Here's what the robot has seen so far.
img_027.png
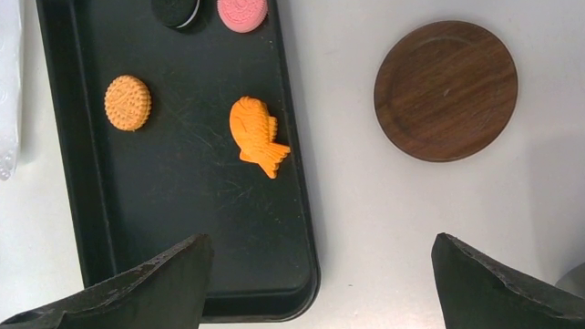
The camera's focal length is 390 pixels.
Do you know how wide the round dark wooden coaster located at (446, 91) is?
3.5 inches.
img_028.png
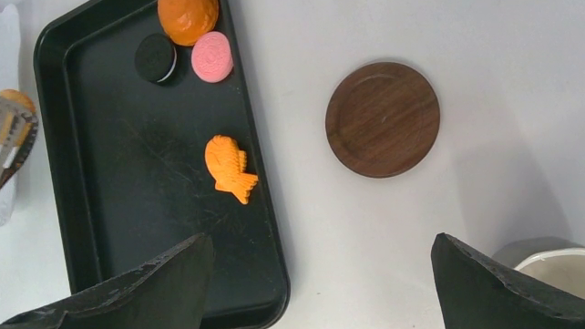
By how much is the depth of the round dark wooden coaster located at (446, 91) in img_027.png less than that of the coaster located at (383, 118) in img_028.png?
2.1 inches.
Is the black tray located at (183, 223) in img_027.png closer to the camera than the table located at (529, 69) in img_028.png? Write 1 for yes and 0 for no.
0
